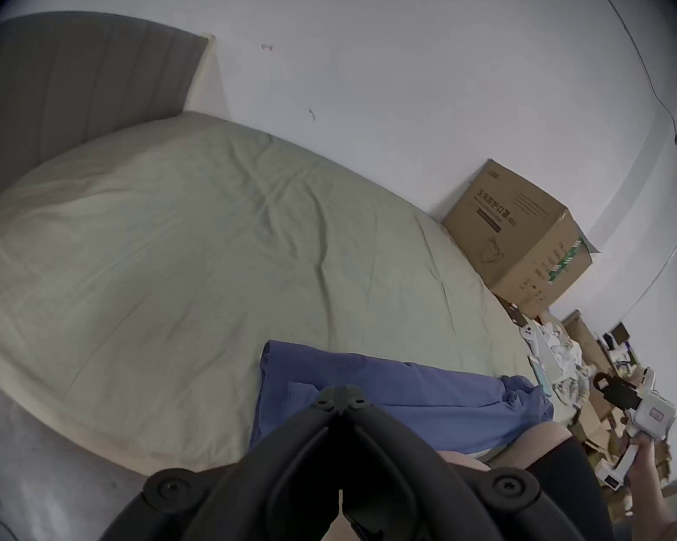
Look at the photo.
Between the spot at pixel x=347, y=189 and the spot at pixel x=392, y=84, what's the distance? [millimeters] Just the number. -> 611
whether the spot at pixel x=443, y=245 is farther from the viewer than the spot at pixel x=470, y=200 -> no
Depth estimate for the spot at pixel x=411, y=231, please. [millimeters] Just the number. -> 876
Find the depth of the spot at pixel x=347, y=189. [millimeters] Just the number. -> 863
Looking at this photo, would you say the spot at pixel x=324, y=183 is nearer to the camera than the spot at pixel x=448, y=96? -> yes
